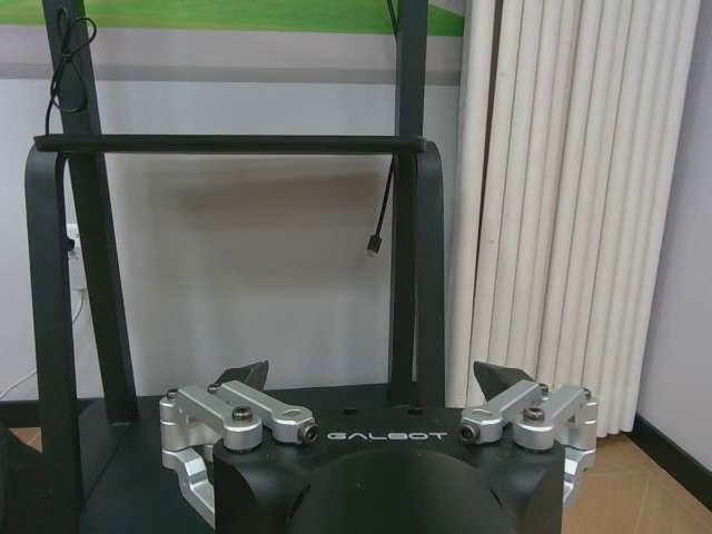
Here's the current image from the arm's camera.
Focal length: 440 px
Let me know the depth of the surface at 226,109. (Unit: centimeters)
79.9 cm, roughly.
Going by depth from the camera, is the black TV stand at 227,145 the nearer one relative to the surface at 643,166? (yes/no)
Yes.
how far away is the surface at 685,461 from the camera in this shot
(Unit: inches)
Close to 30.5 in.
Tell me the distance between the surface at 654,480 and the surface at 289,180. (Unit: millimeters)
Best guess: 873 mm.
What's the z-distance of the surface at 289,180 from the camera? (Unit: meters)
Its depth is about 0.842 m.
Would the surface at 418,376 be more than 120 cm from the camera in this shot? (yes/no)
No.
